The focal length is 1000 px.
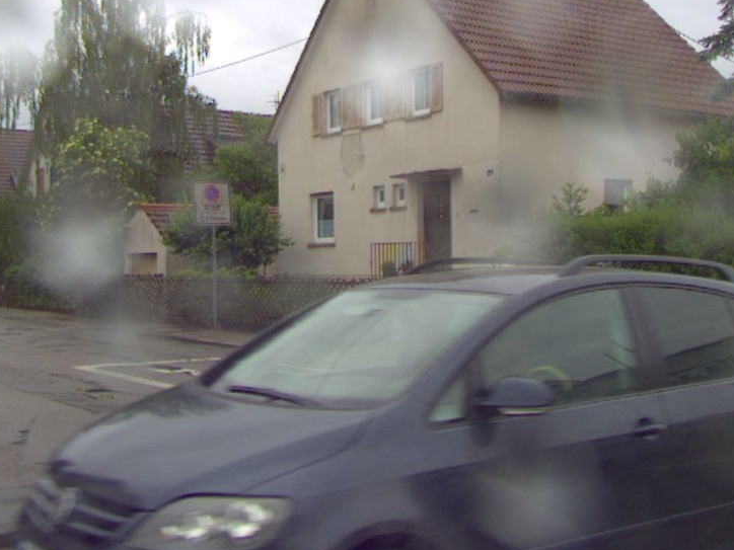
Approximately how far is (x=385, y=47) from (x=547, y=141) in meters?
4.71

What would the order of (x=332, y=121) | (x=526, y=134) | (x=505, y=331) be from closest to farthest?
(x=505, y=331)
(x=526, y=134)
(x=332, y=121)

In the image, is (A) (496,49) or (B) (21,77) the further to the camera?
(B) (21,77)

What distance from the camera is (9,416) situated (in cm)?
900

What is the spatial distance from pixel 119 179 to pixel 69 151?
6.12 ft

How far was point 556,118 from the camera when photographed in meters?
23.7

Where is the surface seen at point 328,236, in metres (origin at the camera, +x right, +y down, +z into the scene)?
(-1.09, -1.00, 26.98)

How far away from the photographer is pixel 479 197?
2284 cm

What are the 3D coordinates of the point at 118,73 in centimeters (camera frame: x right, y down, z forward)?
(-840, -653, 3268)

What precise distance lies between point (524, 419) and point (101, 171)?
93.0ft

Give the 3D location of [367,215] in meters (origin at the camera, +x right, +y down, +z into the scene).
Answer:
(-0.05, -1.49, 25.83)

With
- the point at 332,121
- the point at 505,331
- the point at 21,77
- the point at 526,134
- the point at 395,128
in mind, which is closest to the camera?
the point at 505,331

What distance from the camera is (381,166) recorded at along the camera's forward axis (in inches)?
996

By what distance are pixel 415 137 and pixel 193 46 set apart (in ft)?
46.7

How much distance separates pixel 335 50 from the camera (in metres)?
26.7

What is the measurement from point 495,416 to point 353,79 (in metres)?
22.9

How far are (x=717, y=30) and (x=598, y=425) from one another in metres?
15.4

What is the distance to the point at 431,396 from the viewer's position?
4003mm

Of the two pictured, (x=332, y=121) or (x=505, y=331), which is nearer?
(x=505, y=331)

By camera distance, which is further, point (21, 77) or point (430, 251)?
point (21, 77)

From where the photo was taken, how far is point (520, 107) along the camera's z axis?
2304cm

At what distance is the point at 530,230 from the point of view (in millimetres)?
16186

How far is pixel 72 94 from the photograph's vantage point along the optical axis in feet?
117
